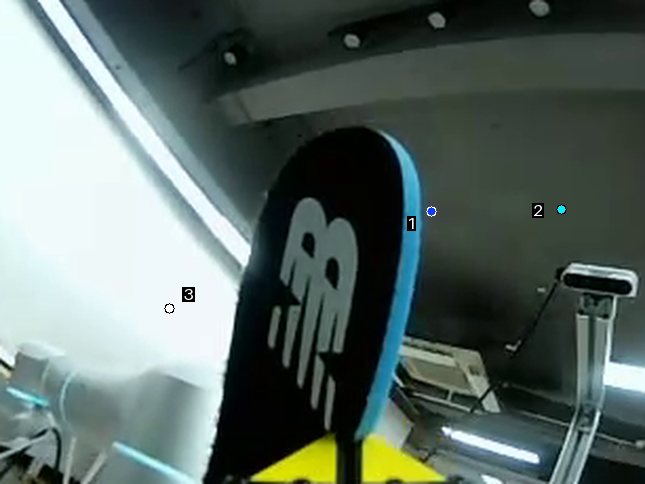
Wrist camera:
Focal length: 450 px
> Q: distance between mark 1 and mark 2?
0.99 m
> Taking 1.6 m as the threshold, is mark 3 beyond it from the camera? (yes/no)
yes
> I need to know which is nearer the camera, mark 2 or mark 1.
mark 2
